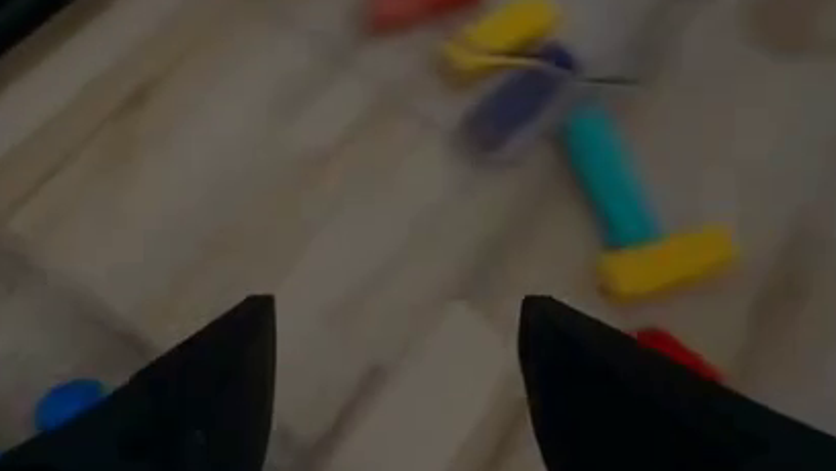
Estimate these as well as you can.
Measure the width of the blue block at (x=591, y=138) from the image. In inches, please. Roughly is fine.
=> 1 in
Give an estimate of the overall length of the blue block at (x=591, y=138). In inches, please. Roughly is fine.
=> 3 in
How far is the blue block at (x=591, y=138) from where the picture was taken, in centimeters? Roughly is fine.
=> 35 cm
